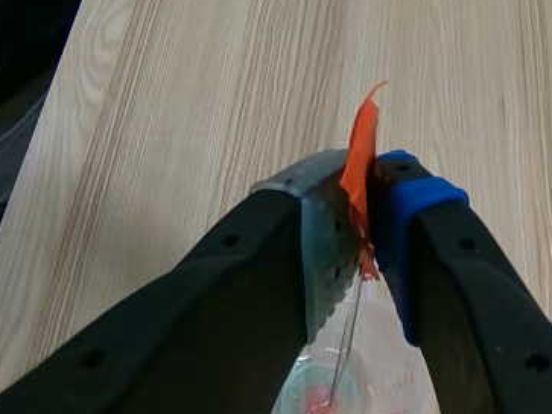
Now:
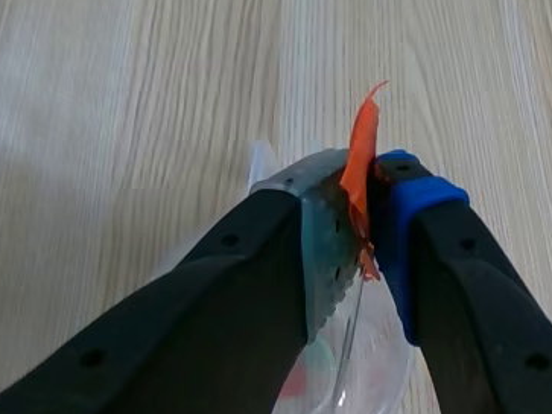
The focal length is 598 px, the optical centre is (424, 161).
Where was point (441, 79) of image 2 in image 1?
[456, 182]
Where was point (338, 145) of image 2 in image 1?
hidden
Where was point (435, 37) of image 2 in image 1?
[455, 146]
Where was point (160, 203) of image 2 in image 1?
hidden
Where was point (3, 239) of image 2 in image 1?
[121, 274]
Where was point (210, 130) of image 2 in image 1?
hidden
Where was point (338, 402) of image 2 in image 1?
out of view
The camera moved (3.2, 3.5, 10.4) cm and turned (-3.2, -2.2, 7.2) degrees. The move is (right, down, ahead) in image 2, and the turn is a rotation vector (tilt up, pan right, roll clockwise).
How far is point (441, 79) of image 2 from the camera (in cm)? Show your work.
Same point in image 1: (456, 182)
Lens distortion: small
Corrected for the turn = (456, 182) rotated by (3.2, 2.2, -7.2) degrees = (479, 143)
Shift in y = 143 - 79 = 64 px
Pixels from centre = 143 - 161 = -18 px
Depth = (focal length * move down - pixels from centre * move ahead) / shift = (598 * 3.5 - (-18) * 10.4) / 64 = (2093 - (-187.2)) / 64 = 2280.2 / 64 = 35.6 cm
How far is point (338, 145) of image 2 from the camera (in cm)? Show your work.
Same point in image 1: hidden, so can't triangulate
Depth by eye ~ 33.1 cm
